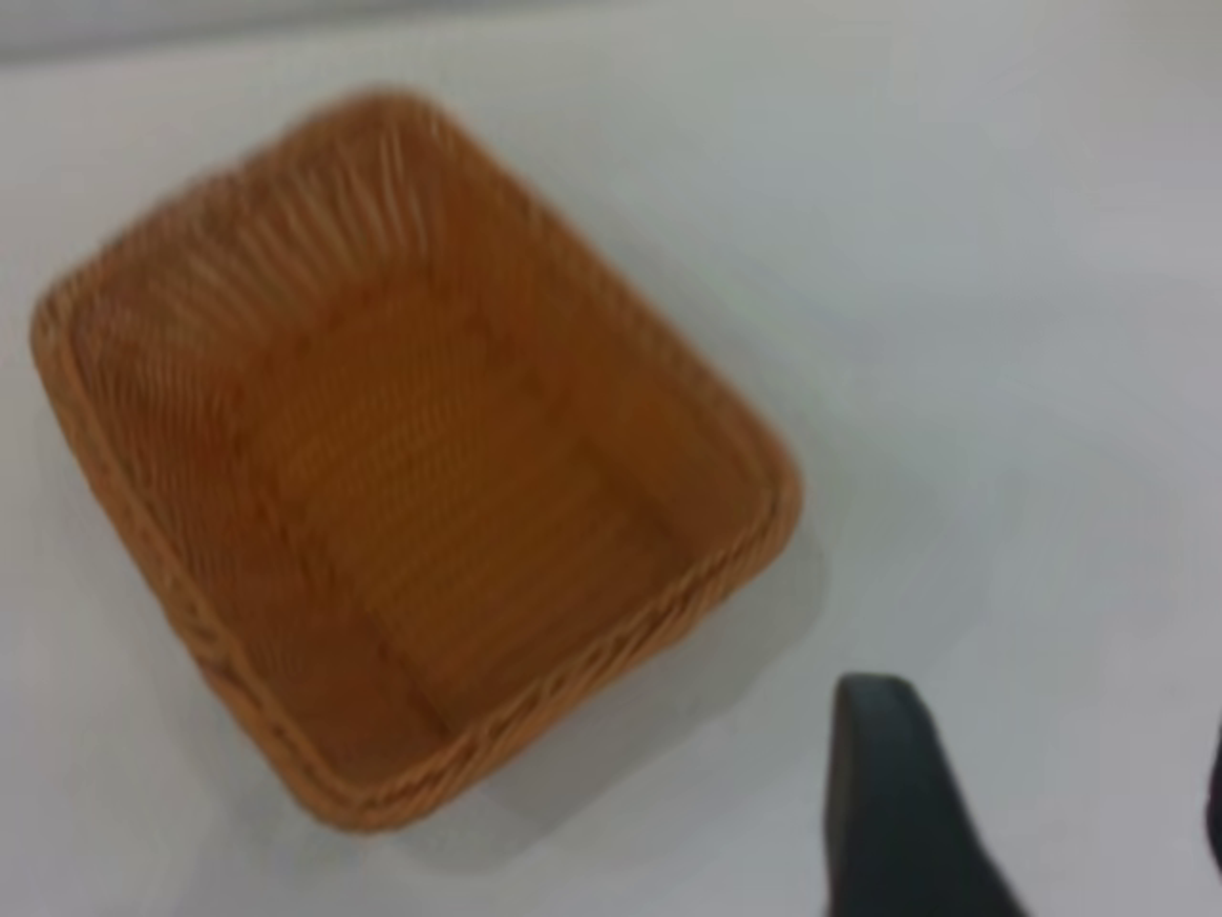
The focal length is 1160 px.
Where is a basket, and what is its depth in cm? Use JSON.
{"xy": [422, 482], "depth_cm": 49.5}
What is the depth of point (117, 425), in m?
0.45
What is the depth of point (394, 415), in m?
0.51
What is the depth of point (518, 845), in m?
0.42
